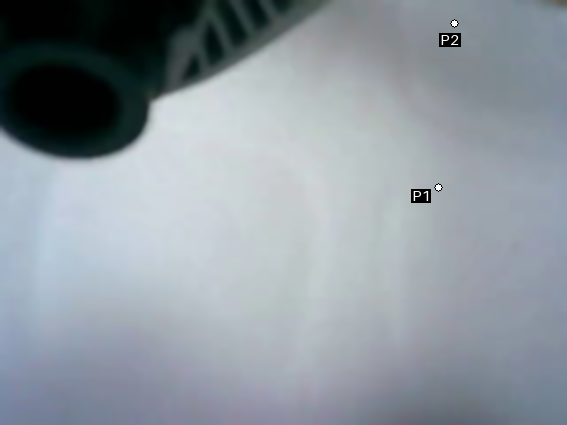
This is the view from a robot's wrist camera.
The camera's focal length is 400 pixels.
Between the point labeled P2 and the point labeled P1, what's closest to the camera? point labeled P2
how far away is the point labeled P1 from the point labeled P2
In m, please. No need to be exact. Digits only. 0.07
